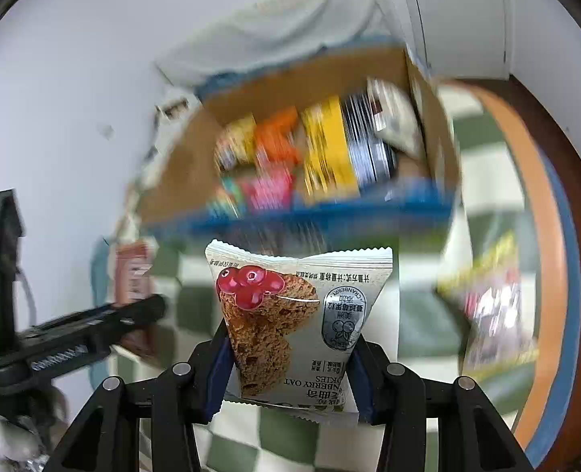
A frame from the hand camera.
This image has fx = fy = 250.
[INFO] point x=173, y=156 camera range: 34 cm.
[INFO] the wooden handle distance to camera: Wooden handle not found.
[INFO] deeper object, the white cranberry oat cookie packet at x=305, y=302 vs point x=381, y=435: Point x=381, y=435.
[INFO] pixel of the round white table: Round white table not found.
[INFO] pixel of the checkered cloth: x=422, y=326
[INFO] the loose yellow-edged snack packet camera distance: 17 cm.
